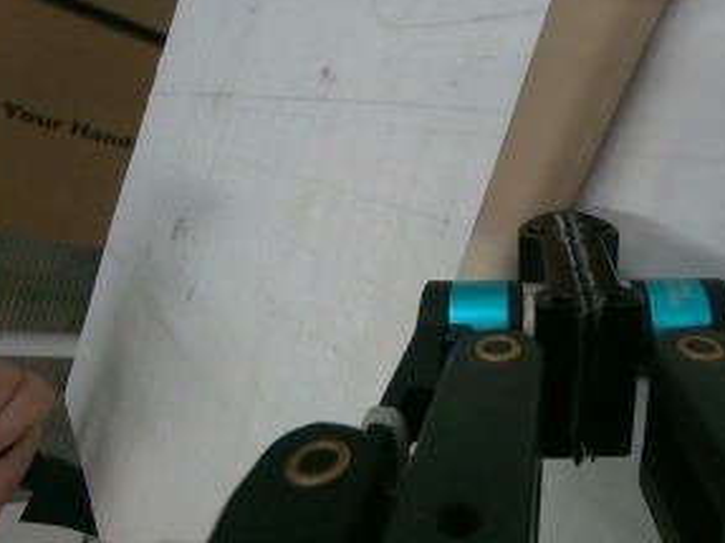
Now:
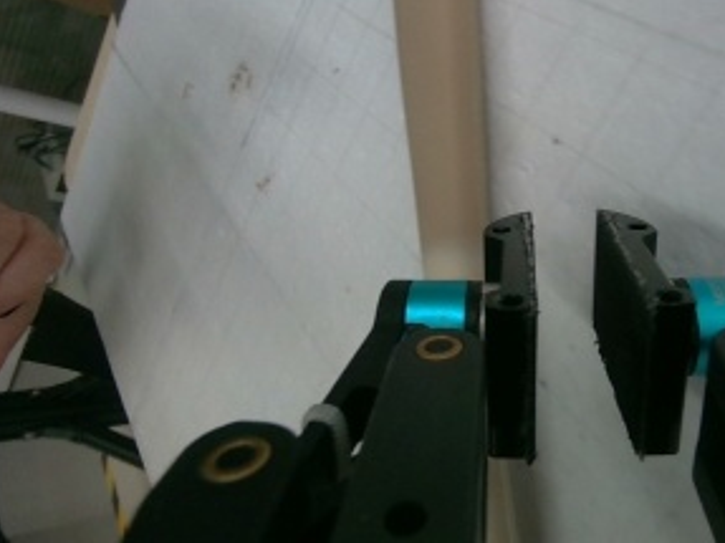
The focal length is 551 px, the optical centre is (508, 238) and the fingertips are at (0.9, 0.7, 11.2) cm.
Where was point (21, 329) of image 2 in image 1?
[17, 476]
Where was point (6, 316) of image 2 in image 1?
[2, 458]
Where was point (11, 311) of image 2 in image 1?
[7, 451]
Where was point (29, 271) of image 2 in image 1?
[24, 410]
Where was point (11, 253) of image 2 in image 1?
[9, 397]
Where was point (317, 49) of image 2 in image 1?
[218, 188]
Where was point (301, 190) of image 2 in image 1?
[210, 288]
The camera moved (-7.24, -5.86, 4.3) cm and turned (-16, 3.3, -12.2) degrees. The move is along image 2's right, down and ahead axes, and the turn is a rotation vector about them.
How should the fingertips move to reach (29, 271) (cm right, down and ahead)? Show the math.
Same point in image 1: (24, 410)
Lens distortion: small
Corrected for the turn = (24, 410) rotated by (16, -3.3, 12.2) degrees = (-34, 146)
Shift in y = 146 - 271 = -125 px
Pixels from centre = 146 - 238 = -92 px
Depth = (focal length * move down - pixels from centre * move ahead) / shift = (551 * (-5.86) - (-92) * 4.3) / (-125) = (-3228.86 - (-395.6)) / (-125) = -2833.26 / (-125) = 22.7 cm
Right of the camera ~ -20.0 cm
Down from the camera ~ 1.4 cm
From the fingertips = (right, down, depth) - fingertips = (-20.0, 1.4, 22.7) - (0.9, 0.7, 11.2) = (-20.9, 0.7, 11.5) cm
Between the fingers? no
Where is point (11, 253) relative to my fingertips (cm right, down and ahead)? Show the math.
Same point in image 1: (9, 397)
Lens distortion: small
Corrected for the turn = (9, 397) rotated by (16, -3.3, 12.2) degrees = (-51, 129)
Shift in y = 129 - 253 = -124 px
Pixels from centre = 129 - 238 = -109 px
Depth = (focal length * move down - pixels from centre * move ahead) / shift = (551 * (-5.86) - (-109) * 4.3) / (-124) = (-3228.86 - (-468.7)) / (-124) = -2760.16 / (-124) = 22.3 cm
Right of the camera ~ -20.3 cm
Down from the camera ~ 0.6 cm
From the fingertips = (right, down, depth) - fingertips = (-20.3, 0.6, 22.3) - (0.9, 0.7, 11.2) = (-21.2, -0.1, 11.1) cm
Between the fingers? no
